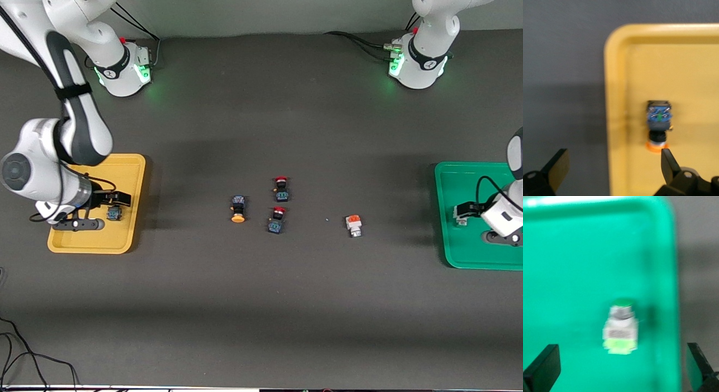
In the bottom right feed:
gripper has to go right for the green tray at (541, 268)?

No.

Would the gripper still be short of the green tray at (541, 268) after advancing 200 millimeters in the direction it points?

No.

